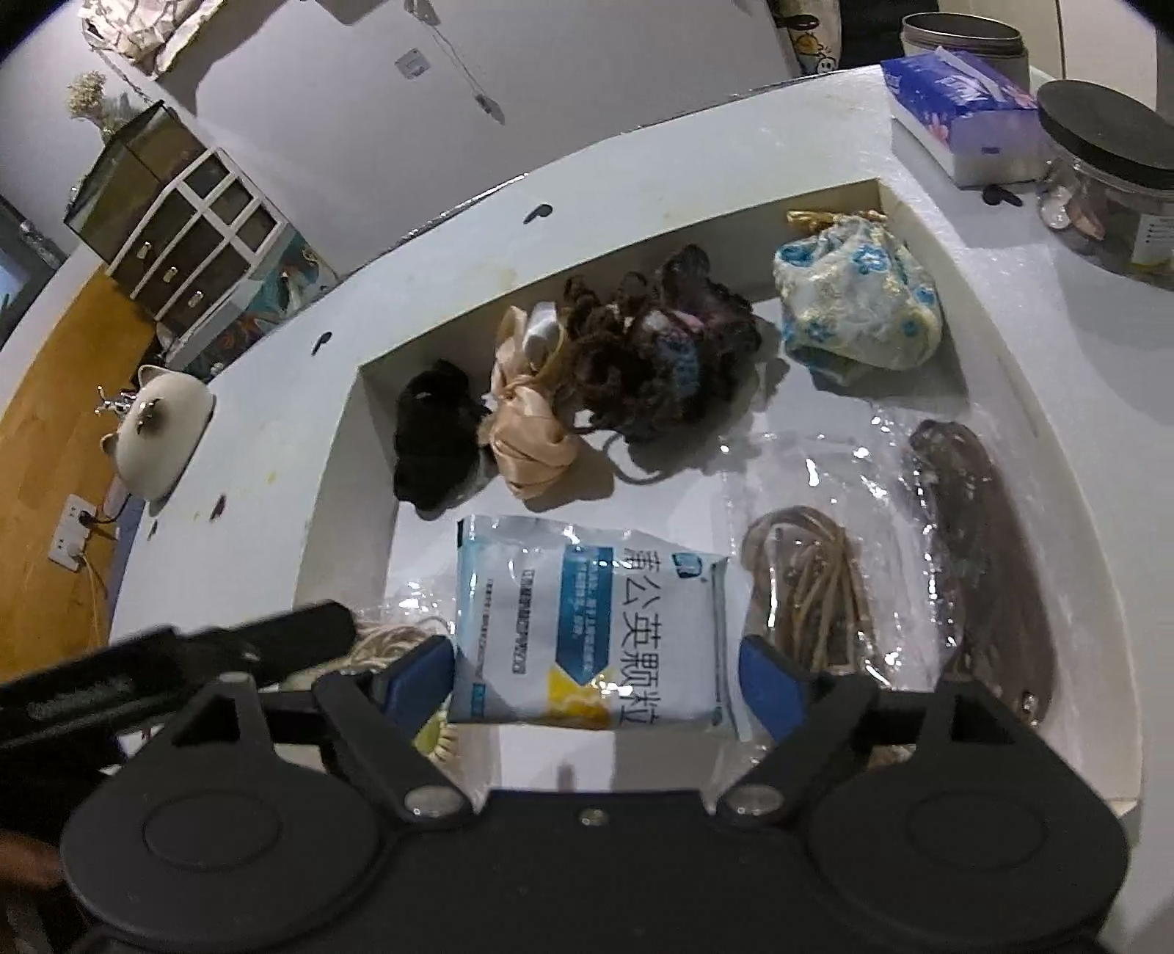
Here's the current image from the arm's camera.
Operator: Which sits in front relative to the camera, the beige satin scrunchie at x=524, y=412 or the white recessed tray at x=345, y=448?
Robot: That would be the beige satin scrunchie.
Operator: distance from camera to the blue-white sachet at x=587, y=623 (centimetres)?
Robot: It's about 13.2 centimetres away.
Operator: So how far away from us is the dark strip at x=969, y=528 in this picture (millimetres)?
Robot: Looks like 157 millimetres.
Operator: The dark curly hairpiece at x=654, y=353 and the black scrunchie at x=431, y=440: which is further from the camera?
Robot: The more distant is the black scrunchie.
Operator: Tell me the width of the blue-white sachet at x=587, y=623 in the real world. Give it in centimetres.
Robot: I'd estimate 6.9 centimetres.
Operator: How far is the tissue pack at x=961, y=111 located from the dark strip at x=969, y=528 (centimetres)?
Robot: approx 24.9 centimetres
